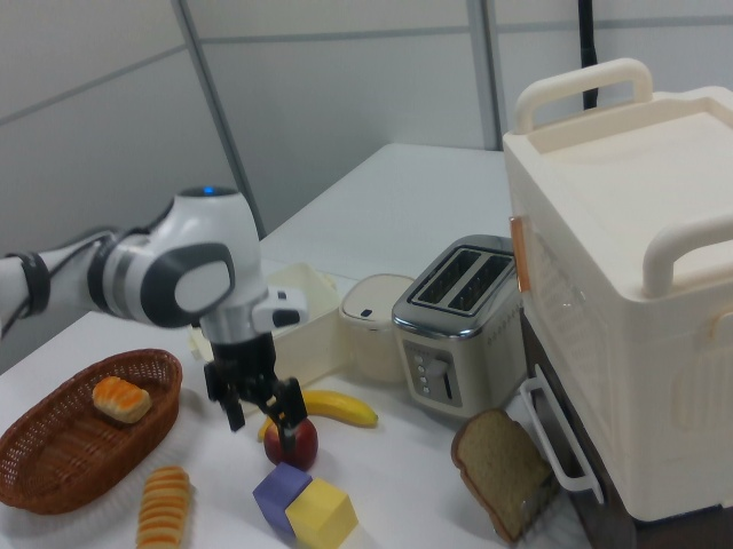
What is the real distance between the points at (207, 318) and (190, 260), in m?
0.11
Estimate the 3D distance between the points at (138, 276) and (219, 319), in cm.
12.8
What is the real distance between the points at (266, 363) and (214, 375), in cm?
10.3
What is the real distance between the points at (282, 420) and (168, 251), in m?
0.28
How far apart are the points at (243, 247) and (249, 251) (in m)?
0.01
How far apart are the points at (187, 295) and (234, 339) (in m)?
0.12
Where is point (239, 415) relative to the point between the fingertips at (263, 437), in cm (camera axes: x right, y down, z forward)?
-3.6, -2.5, 2.0
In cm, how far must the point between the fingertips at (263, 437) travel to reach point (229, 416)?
5.4
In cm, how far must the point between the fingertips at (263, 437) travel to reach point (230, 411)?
5.6
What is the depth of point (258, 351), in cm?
83.3
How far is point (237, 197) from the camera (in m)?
0.77
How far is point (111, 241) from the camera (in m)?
0.75
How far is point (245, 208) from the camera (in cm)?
77.9
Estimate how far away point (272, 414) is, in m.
0.86
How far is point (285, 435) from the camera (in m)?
0.88
